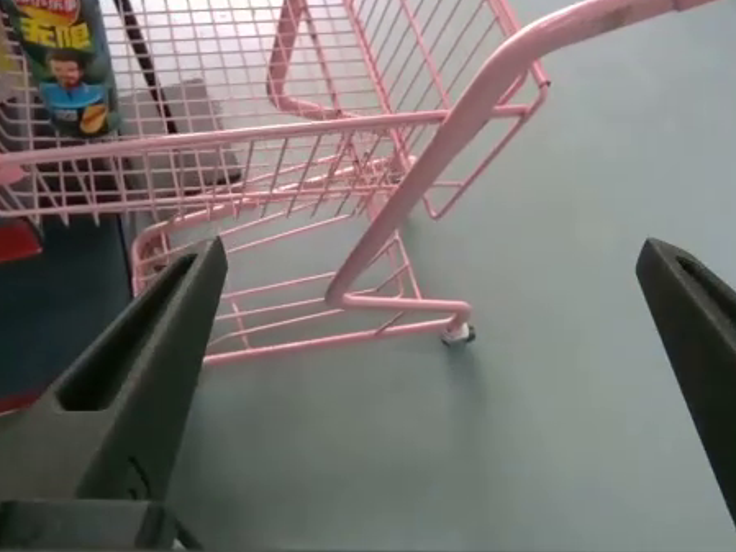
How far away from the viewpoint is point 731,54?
65.71 inches

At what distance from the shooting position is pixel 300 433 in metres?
1.09

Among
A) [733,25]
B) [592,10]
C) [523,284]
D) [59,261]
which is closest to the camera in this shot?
[592,10]

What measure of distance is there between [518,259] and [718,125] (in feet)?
2.69

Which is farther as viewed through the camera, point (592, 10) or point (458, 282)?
point (458, 282)

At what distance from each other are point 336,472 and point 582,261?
77.0 cm

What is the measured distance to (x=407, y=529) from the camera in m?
1.06

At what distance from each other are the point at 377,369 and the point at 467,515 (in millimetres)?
343

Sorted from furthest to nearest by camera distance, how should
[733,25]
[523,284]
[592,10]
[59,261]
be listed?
[733,25] > [523,284] > [59,261] > [592,10]

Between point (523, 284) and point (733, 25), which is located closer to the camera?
point (523, 284)

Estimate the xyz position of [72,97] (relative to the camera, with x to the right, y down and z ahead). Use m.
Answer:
(-0.268, -0.163, 0.500)

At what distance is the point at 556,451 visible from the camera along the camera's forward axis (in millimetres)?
1148

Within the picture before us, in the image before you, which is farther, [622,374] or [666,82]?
[666,82]

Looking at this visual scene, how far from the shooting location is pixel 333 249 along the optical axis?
1193 millimetres

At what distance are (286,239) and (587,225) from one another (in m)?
0.76

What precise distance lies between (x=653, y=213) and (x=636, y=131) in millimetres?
254

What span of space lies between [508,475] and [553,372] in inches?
9.89

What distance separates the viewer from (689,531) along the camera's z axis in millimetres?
1122

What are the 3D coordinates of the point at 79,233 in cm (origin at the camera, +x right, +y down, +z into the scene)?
(-53.3, -7.9, 101.8)

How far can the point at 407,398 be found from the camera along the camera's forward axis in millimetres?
1147

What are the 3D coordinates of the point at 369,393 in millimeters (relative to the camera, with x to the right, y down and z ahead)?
(4, 249, 1139)

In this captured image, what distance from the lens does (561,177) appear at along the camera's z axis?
139.4 centimetres

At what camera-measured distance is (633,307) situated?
1.29m
